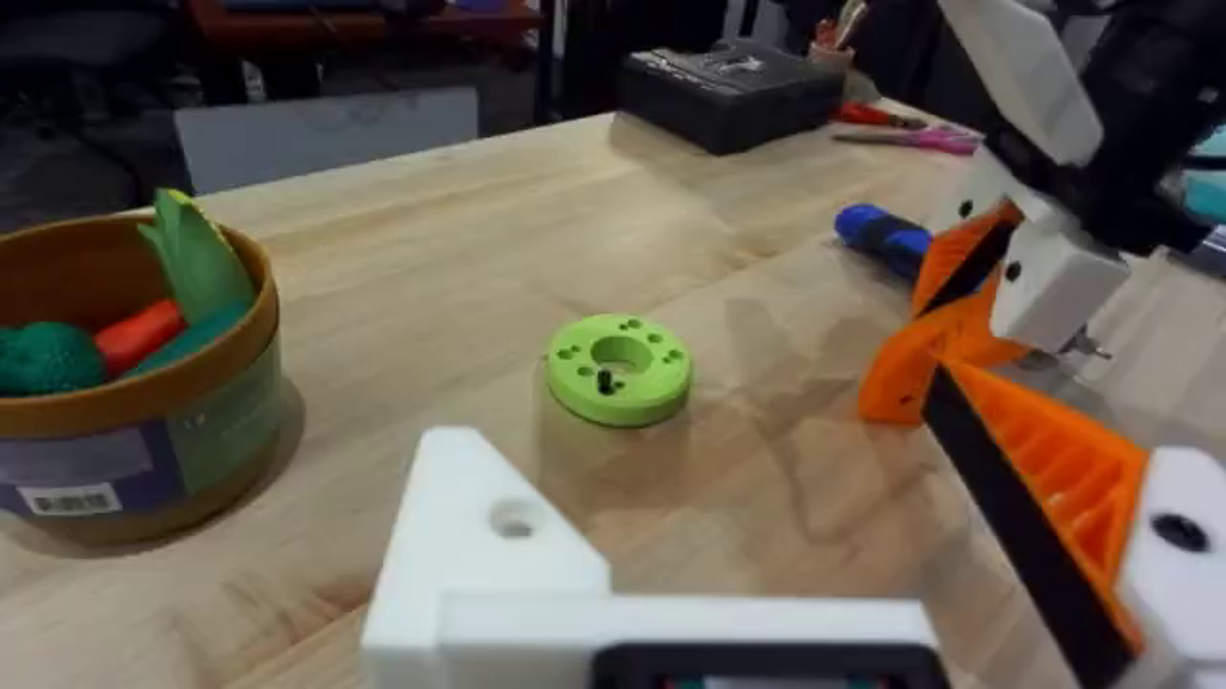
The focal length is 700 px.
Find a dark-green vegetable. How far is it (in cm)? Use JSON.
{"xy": [46, 358], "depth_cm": 27.9}
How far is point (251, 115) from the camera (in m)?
1.40
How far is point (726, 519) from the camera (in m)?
0.36
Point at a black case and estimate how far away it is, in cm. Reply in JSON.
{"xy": [738, 87], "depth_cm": 73.5}
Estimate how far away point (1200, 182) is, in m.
0.66
